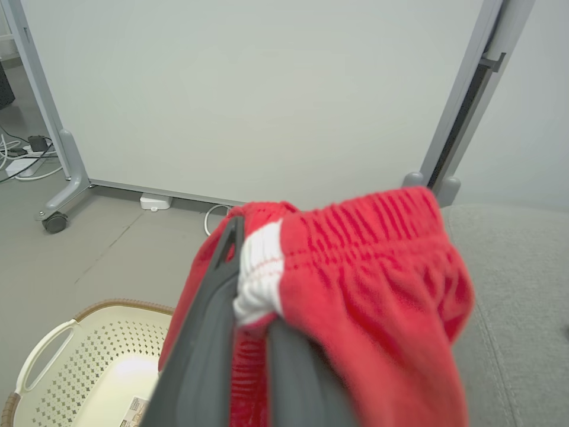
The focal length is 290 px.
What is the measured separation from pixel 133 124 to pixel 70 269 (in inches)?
16.07

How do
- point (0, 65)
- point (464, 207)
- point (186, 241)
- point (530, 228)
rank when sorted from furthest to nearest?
point (0, 65) > point (186, 241) > point (464, 207) > point (530, 228)

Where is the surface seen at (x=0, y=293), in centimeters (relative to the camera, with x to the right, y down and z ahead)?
(-66.9, 19.0, 59.1)

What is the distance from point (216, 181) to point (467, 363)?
674mm

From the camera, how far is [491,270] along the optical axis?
1.055 feet

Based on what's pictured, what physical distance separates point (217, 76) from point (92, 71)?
32.5 centimetres

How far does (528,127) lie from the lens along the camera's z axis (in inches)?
23.80

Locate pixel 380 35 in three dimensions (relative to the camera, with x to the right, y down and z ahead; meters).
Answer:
(0.175, -0.328, 0.543)

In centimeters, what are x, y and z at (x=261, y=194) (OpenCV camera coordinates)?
(-6.8, -5.3, 79.5)

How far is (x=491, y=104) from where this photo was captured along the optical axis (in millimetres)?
590

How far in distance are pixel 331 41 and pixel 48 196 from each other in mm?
993

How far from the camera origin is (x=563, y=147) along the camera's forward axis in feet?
2.020

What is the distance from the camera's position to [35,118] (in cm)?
139.1

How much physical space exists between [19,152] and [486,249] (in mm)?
1542

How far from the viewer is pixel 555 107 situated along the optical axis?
0.573 meters

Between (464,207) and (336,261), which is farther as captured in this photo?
(464,207)

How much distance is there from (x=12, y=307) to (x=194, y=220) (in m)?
0.482

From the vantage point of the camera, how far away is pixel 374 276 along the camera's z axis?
70 millimetres

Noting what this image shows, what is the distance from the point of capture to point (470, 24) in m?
0.514

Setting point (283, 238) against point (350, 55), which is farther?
point (350, 55)

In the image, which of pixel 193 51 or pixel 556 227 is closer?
pixel 556 227

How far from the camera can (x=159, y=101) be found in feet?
2.204

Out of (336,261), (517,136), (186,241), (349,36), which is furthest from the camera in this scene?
(186,241)
